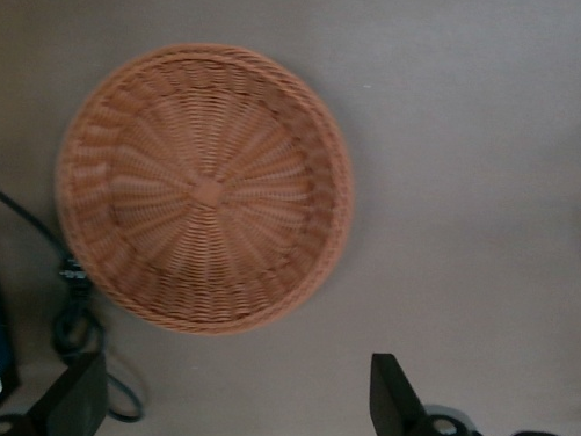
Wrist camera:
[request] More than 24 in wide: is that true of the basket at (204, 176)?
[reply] no
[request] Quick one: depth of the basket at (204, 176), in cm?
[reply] 48.2
